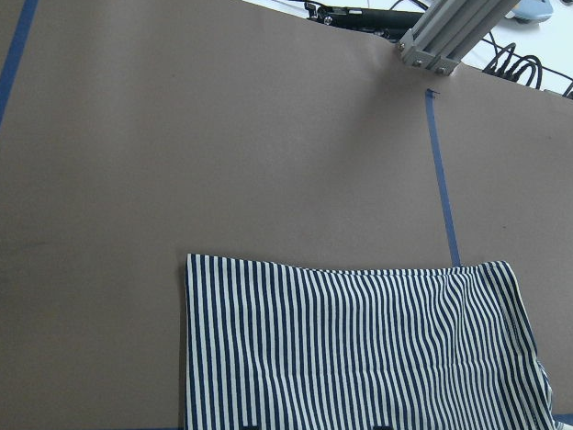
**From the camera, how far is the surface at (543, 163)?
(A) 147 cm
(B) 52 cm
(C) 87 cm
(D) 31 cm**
B

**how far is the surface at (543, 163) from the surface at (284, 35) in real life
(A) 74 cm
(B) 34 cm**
B

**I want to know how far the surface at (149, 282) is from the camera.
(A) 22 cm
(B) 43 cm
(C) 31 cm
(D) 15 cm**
C

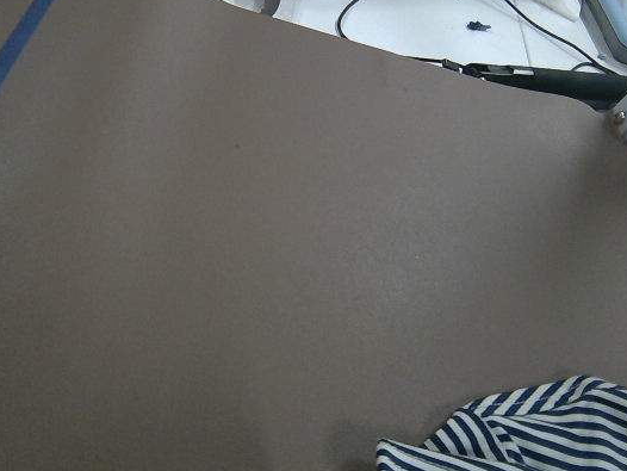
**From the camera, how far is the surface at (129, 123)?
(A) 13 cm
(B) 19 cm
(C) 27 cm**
C

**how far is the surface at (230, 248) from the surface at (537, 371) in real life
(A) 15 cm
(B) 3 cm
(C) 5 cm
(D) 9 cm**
A

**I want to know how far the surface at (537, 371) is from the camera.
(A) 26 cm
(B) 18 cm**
A

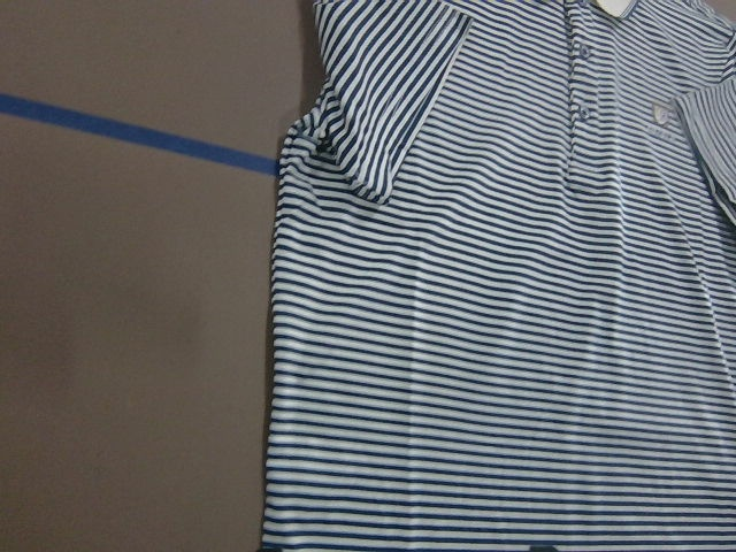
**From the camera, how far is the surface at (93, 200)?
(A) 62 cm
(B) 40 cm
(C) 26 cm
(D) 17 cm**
C

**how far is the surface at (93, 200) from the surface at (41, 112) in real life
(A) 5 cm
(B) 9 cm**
A

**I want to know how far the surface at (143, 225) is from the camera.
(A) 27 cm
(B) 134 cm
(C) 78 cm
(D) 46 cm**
A

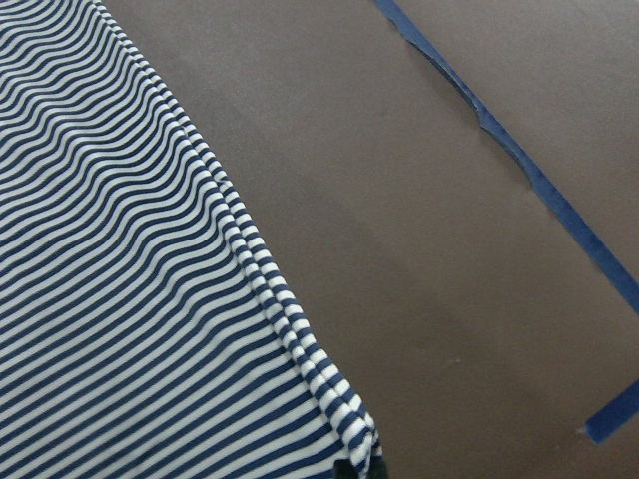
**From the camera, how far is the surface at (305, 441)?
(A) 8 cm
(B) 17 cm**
B

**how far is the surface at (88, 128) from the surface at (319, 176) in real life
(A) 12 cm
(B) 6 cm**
A

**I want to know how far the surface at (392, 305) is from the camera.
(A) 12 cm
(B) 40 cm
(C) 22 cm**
C

